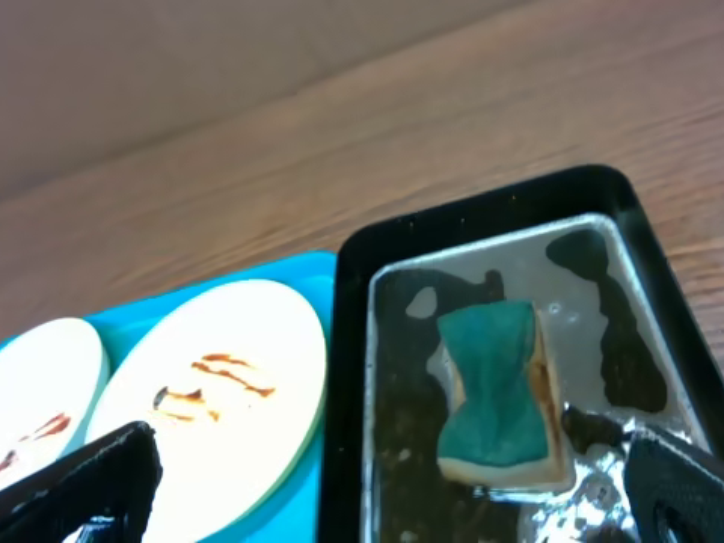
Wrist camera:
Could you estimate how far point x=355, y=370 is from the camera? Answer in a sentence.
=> Point x=355, y=370 lies at roughly 30.4 centimetres from the camera.
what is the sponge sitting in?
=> the black-rimmed tray
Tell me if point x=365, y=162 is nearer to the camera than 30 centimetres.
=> no
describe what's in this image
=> A gripper camera view of a wooden surface with a black-rimmed tray holding a wet green and pale sponge, beside a blue tray with two white dishes that have brown streaks on them.
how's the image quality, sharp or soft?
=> a bit soft and blurry
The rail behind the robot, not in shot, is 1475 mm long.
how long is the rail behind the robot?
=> The rail is 1475 mm long.
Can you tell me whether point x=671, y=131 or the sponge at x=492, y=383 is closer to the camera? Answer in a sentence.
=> Comparing point x=671, y=131 and the sponge at x=492, y=383, the smaller distance from the camera belongs to the sponge at x=492, y=383.
